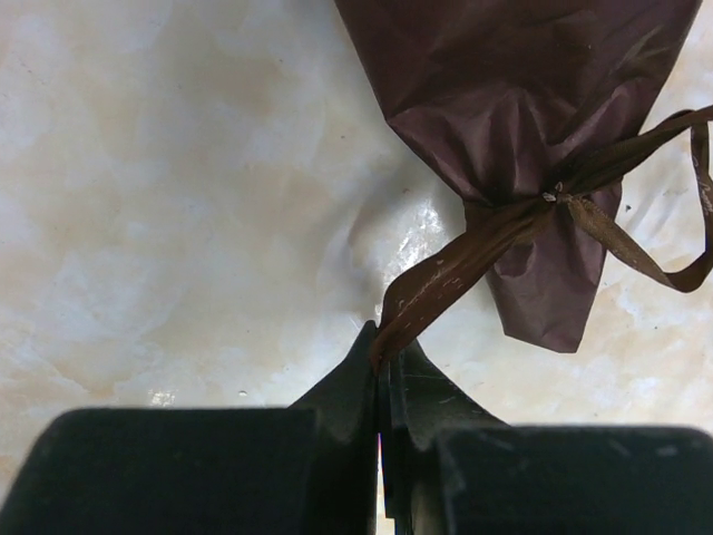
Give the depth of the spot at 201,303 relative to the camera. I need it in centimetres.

about 14.9 cm

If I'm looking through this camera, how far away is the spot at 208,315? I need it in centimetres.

about 15.1 cm

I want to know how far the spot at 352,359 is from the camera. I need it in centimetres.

about 11.0 cm

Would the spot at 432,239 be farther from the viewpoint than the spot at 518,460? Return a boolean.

true

